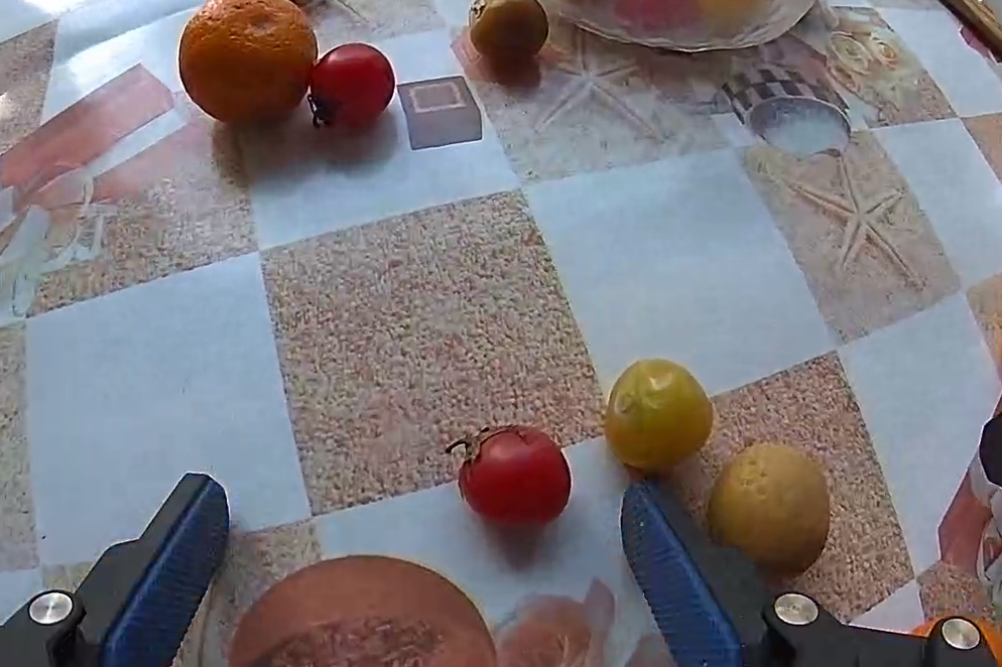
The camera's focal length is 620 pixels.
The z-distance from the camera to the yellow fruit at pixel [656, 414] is 11.0 cm.
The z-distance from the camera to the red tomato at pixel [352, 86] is 14.6 cm.
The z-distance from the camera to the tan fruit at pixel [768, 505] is 9.9 cm.
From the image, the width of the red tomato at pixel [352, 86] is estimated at 2.2 cm.
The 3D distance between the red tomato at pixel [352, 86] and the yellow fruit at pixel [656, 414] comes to 10.4 cm.
